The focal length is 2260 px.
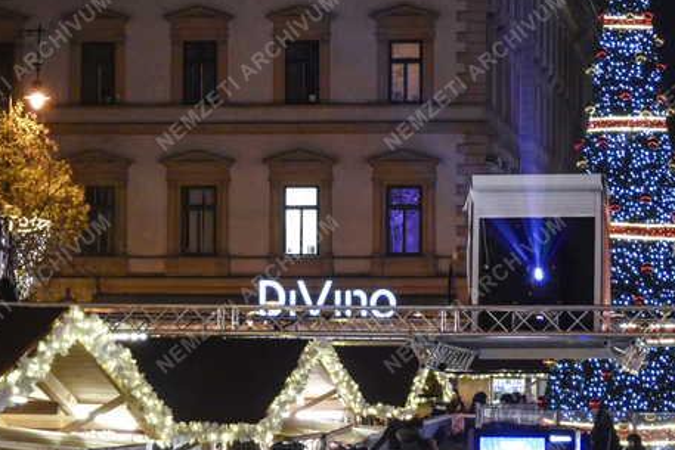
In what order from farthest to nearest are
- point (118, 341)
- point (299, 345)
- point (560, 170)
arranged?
point (560, 170)
point (299, 345)
point (118, 341)

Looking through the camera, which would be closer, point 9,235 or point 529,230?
point 9,235

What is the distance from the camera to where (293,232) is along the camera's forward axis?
53788 mm

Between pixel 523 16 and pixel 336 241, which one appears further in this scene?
pixel 523 16

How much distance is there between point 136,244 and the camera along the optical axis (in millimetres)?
53984

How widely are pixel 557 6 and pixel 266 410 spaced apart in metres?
56.2

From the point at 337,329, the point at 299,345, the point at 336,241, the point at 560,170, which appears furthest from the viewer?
the point at 560,170

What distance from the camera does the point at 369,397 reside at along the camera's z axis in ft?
110

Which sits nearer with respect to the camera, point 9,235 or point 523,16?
point 9,235

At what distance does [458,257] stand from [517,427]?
26.8 m

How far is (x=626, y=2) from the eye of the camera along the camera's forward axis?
46.8 meters

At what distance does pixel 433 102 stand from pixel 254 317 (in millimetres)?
15307

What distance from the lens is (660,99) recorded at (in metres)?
46.5

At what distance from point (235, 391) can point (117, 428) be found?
2.80m

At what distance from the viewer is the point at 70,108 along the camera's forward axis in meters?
54.4

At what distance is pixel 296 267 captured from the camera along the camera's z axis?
53.4 m

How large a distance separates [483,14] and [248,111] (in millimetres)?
6083

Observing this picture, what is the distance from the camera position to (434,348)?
30.3 m

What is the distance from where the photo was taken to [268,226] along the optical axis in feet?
177

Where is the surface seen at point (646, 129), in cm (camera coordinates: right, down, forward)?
(631, -197, 4612)

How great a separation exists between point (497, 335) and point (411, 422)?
2669 mm

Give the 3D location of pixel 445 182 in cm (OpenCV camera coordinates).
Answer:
(253, -101, 5313)

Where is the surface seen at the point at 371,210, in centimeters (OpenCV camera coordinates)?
(80, -35, 5340)
